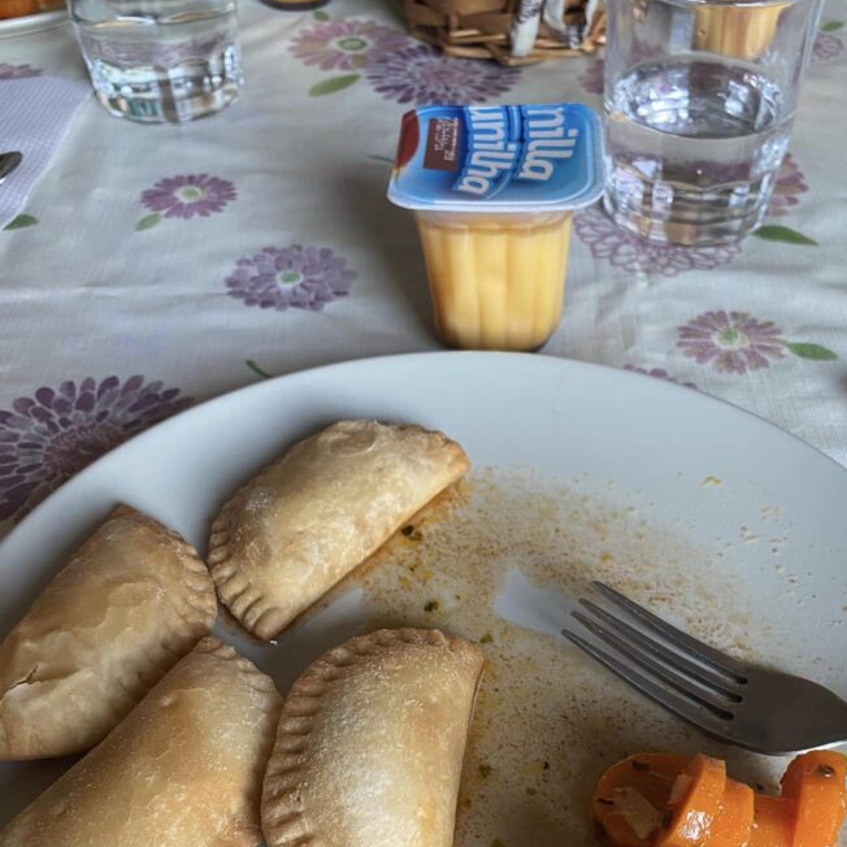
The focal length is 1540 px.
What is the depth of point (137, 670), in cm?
45.5
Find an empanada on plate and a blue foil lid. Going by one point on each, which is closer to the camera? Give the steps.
Empanada on plate: pixel (374, 782), depth ≈ 42.9 cm
Blue foil lid: pixel (498, 157), depth ≈ 51.9 cm
Comparison: 42.9 < 51.9
Answer: empanada on plate
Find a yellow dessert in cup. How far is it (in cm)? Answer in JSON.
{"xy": [498, 213], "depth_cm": 50.5}
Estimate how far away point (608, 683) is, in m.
0.464
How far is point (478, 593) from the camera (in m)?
0.488
